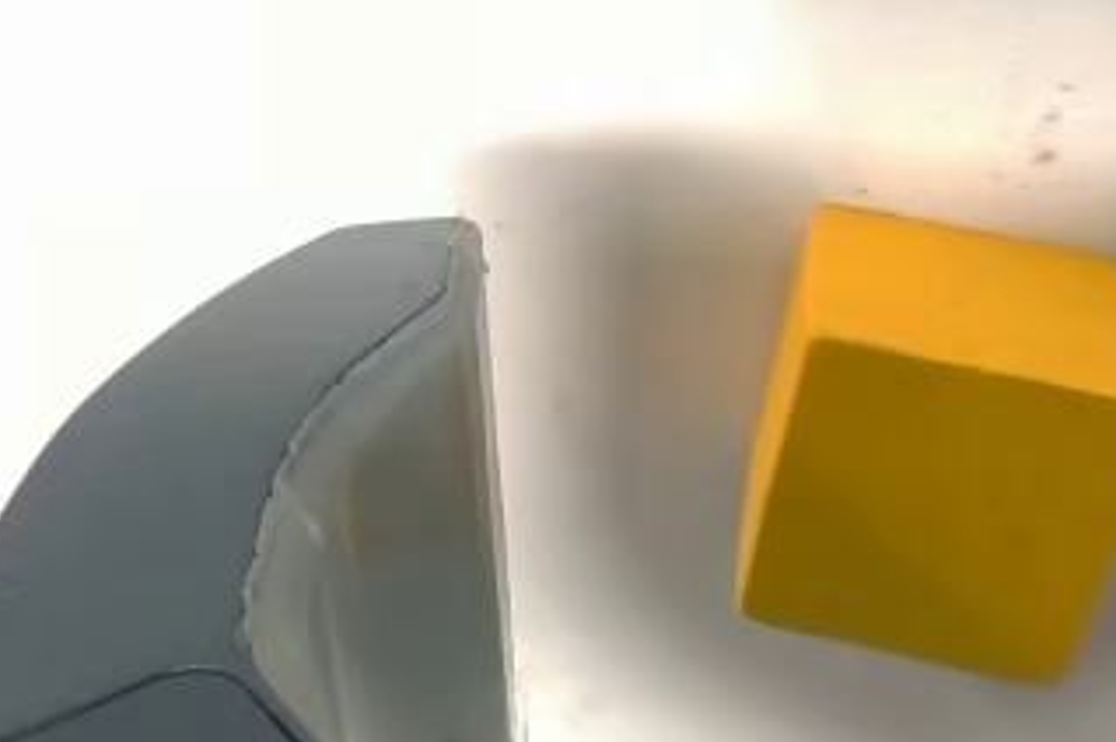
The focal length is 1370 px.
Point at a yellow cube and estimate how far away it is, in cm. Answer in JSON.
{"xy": [956, 439], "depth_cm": 15.0}
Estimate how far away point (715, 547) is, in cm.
21.2
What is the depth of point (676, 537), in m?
0.21
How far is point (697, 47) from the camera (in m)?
0.18
